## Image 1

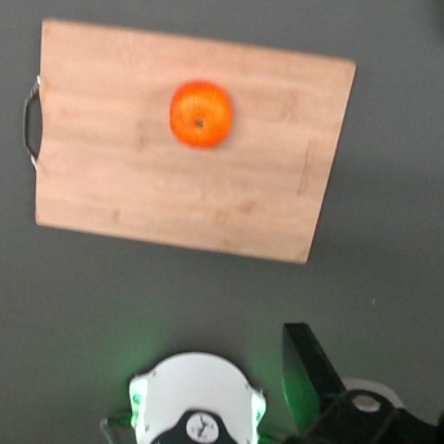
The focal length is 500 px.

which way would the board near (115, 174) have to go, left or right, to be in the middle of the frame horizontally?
Right
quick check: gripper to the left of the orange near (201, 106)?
Yes
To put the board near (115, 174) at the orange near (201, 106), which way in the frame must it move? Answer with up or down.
Up
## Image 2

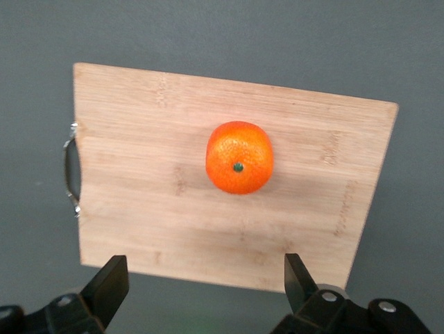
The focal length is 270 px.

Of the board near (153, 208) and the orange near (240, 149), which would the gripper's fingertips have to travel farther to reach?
The board
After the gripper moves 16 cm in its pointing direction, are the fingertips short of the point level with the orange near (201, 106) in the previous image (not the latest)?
Yes
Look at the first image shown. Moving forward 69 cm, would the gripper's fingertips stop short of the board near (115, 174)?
No
